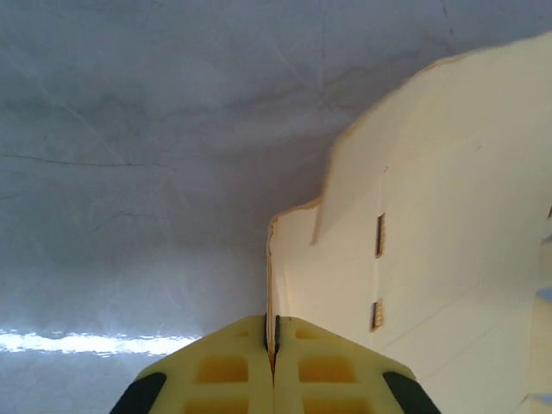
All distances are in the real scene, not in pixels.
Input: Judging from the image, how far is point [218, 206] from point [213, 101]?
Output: 34 millimetres
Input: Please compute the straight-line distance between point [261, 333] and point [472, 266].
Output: 155 millimetres
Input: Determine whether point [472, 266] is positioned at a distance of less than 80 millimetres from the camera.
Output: no
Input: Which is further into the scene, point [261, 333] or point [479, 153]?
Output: point [479, 153]
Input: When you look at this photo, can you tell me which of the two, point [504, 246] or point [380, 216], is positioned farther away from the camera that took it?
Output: point [504, 246]
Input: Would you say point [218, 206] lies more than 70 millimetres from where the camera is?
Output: yes
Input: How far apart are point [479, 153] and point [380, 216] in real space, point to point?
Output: 64 millimetres
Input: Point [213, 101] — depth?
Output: 104 millimetres
